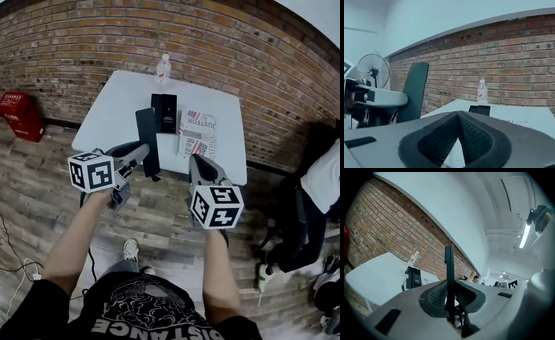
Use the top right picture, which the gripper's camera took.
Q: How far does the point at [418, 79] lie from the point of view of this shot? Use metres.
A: Approximately 0.208 metres
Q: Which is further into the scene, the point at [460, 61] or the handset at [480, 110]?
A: The point at [460, 61]
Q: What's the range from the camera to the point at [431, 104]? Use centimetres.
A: Approximately 129.5 centimetres
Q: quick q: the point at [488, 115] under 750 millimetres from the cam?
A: Yes
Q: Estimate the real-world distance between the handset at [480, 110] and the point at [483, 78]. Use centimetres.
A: Approximately 35.9 centimetres
